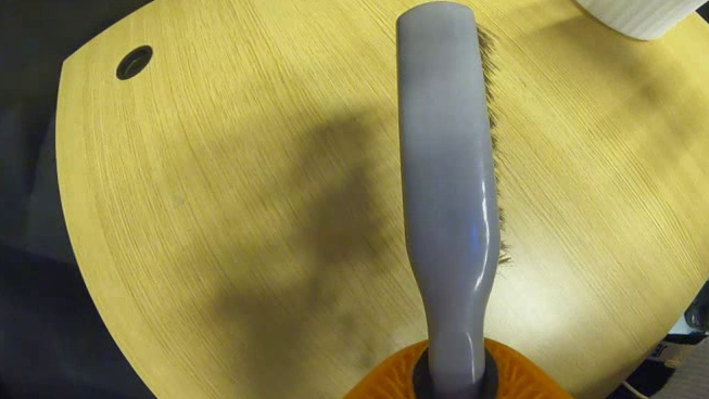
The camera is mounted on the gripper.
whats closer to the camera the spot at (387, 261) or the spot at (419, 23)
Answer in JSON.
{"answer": "spot at (419, 23)"}
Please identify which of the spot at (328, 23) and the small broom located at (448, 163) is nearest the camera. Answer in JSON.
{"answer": "small broom located at (448, 163)"}
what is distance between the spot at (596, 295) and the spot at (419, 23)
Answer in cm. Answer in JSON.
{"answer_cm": 30.4}
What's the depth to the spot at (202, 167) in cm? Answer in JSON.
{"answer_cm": 31.4}
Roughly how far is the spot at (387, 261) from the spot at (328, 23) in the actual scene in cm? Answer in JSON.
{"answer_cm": 29.6}
